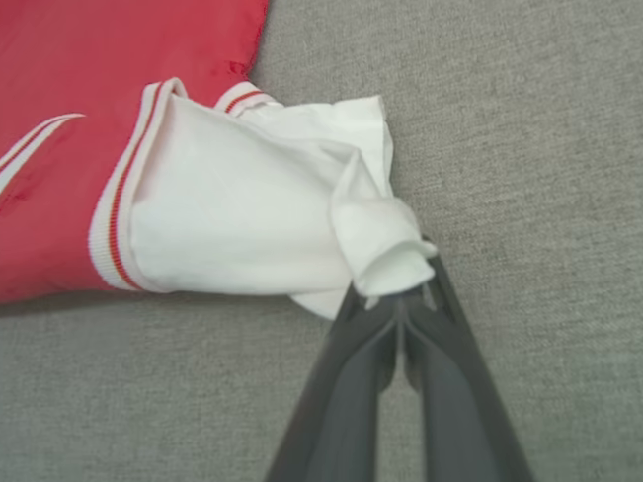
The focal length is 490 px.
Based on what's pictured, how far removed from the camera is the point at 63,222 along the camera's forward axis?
175 millimetres

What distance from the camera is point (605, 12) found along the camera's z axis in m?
0.146

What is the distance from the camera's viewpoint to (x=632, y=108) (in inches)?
5.16

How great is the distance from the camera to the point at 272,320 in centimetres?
16.3

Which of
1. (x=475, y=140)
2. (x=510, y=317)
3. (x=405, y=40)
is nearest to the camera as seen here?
(x=510, y=317)

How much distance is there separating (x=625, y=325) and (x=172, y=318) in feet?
0.480

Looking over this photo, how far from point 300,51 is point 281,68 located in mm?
11

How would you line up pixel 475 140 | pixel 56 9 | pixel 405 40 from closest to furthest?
pixel 475 140
pixel 405 40
pixel 56 9

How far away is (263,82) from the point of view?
0.688 ft

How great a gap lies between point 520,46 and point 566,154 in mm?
46

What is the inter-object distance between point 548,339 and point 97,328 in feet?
0.541

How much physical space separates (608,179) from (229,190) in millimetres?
107

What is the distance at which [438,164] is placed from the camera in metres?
0.154

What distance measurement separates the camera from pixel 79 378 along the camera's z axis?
0.647ft

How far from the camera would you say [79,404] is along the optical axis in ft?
0.632

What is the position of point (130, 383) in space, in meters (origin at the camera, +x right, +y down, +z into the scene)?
(-0.066, 0.050, 0.184)

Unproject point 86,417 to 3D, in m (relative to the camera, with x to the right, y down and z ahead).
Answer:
(-0.083, 0.063, 0.189)

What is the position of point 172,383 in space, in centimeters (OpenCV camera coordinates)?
(-4.9, 4.8, 17.5)

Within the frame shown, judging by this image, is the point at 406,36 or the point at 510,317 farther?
the point at 406,36

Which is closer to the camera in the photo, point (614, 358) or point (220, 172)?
point (614, 358)

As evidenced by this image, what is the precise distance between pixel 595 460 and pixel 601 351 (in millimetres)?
25

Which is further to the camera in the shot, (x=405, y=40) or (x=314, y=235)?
(x=405, y=40)

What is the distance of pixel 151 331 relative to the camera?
0.187 meters
